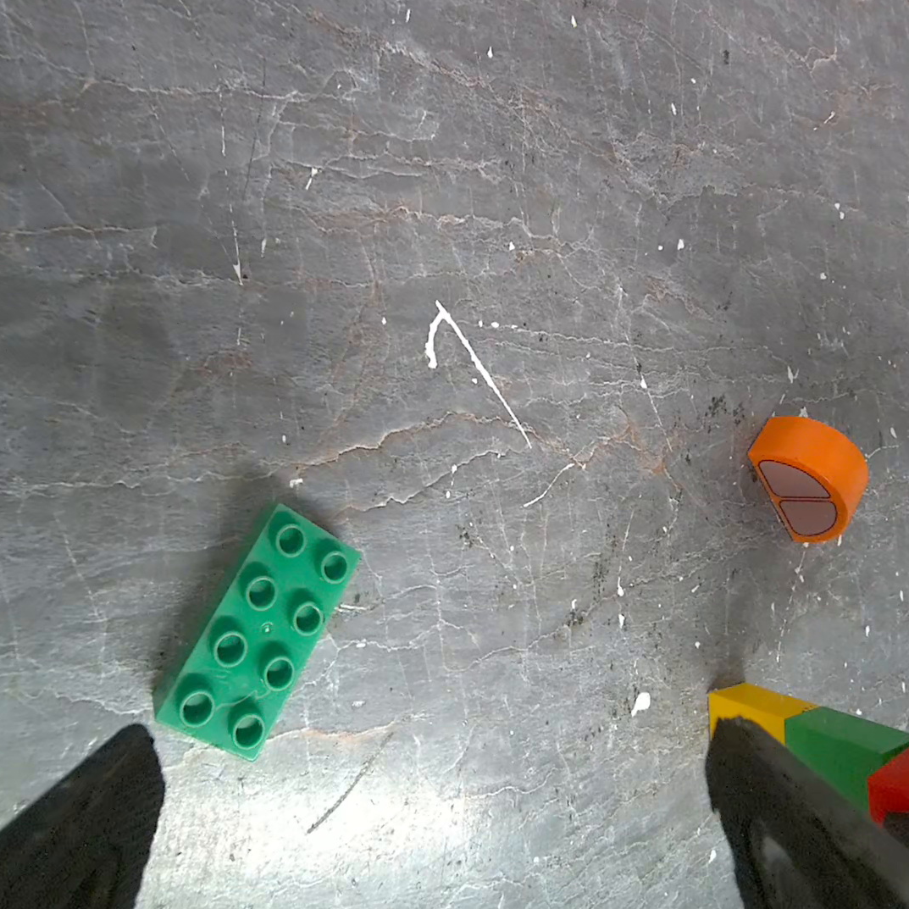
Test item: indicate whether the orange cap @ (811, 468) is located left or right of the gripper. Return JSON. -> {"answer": "right"}
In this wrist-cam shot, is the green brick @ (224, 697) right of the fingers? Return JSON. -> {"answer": false}
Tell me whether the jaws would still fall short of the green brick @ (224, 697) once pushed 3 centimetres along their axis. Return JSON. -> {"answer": true}
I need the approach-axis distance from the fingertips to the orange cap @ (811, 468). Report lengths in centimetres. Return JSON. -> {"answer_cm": 19.5}
